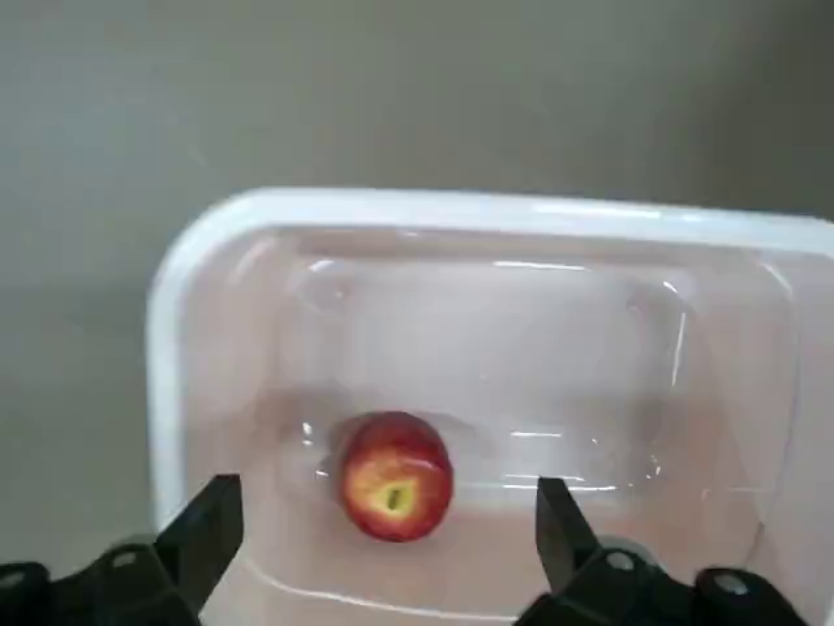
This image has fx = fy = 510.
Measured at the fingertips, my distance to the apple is 157 millimeters.
